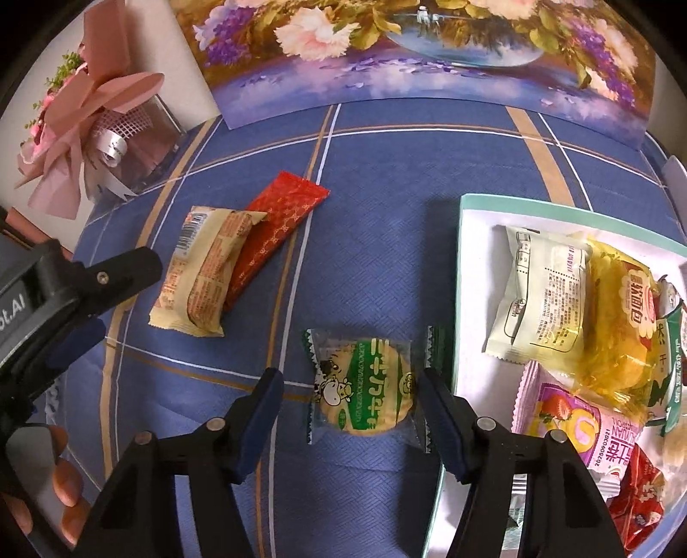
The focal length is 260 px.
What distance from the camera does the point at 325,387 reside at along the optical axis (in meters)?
0.126

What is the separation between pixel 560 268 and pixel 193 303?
22.2 centimetres

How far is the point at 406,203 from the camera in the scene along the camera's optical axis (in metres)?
0.176

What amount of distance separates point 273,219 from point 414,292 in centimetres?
11.6

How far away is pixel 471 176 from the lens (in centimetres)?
17.2

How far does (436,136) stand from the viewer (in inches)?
7.63

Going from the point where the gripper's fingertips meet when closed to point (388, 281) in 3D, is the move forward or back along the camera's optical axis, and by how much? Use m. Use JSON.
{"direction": "forward", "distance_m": 0.031}

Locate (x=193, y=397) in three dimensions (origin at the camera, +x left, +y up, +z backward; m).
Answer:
(0.117, -0.072, -0.165)

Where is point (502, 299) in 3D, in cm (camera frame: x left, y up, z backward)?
(-8.8, 0.1, -13.2)

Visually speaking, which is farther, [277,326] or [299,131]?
[299,131]

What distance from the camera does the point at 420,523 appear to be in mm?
108

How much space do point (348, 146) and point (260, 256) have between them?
130 millimetres

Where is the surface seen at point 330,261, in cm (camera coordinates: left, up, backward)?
(1.2, 2.7, -17.4)

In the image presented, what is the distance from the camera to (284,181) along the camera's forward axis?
0.203 meters

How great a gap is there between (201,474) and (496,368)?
0.143 metres

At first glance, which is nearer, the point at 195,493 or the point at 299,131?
the point at 195,493

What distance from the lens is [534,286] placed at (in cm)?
11.7

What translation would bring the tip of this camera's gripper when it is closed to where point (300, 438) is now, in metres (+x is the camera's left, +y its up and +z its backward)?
(0.029, -0.045, -0.012)

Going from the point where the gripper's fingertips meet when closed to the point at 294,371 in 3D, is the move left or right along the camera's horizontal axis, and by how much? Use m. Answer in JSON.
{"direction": "left", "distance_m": 0.034}

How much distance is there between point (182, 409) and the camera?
0.538 ft

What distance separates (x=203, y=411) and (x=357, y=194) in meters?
0.199

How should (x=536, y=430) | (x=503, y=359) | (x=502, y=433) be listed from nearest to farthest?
(x=502, y=433) < (x=536, y=430) < (x=503, y=359)

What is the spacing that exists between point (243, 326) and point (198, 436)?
11.7cm

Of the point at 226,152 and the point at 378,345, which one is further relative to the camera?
the point at 226,152

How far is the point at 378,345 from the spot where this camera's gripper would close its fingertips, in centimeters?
2.1

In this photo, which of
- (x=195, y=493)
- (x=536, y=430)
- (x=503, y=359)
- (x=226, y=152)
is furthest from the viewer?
(x=226, y=152)

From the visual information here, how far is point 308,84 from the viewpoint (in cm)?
22.2
